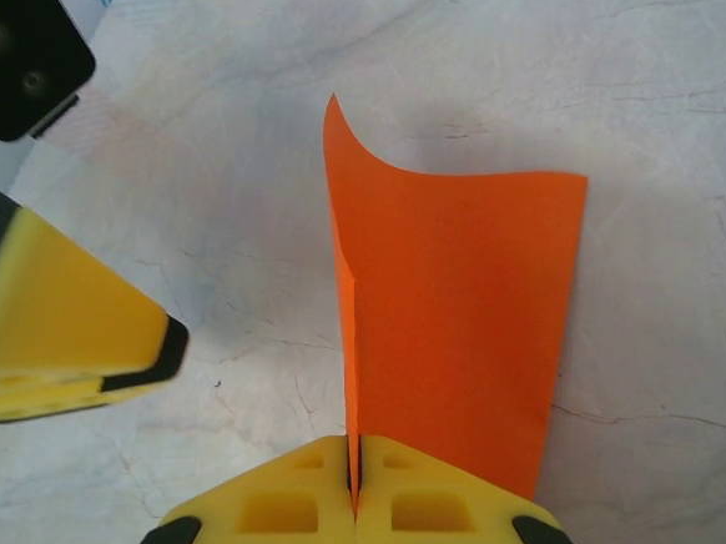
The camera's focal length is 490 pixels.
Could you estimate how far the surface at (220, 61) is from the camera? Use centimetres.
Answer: Approximately 30.6 cm.
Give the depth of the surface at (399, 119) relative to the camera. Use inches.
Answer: Looks like 7.6 in.
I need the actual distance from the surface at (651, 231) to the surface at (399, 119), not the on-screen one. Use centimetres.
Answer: Just about 10.2 cm.
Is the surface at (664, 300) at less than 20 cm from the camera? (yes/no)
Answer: Yes
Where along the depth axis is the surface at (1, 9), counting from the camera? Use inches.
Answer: Around 5.2 in.
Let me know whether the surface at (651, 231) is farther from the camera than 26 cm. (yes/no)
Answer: No
